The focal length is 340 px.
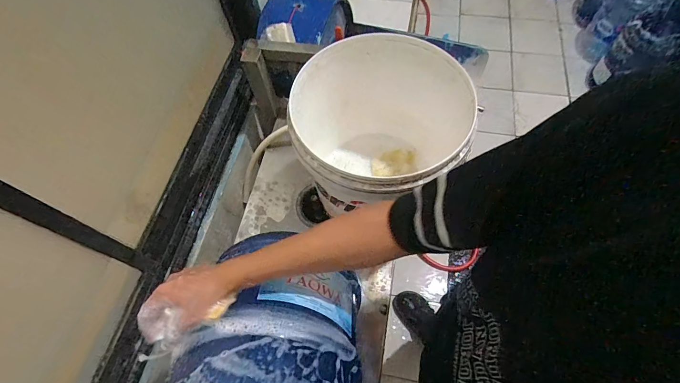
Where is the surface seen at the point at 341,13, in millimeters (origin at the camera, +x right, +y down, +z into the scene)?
(5, -511, 988)

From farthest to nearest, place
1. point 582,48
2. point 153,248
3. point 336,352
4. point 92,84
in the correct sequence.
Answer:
point 582,48, point 92,84, point 153,248, point 336,352

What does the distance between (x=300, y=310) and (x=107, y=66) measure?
2.901ft

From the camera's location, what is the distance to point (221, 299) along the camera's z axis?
42.4 centimetres

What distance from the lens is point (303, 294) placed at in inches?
18.48

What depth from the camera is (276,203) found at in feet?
2.72

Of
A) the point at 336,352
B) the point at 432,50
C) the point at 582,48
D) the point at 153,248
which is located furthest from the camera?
the point at 582,48

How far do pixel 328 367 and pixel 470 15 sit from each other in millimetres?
2321

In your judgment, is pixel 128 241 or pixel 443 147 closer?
pixel 443 147

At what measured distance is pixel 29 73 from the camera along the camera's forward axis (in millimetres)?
839

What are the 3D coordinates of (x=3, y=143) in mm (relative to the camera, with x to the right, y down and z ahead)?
(-815, -115, 837)

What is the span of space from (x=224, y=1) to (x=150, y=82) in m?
0.32

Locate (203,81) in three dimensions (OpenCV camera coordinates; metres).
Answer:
(-0.418, -0.336, 1.057)

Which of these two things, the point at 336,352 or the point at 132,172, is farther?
the point at 132,172

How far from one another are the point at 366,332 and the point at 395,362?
72.1 centimetres

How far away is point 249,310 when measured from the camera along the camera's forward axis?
42.4cm

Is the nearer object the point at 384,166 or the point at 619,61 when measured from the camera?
the point at 384,166

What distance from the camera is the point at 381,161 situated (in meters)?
0.81

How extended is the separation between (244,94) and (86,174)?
1.651 ft

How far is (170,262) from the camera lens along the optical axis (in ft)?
2.45

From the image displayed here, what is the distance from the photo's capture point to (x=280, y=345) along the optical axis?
15.76 inches

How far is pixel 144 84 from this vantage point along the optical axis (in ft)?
3.26

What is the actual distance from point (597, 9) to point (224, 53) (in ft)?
6.42
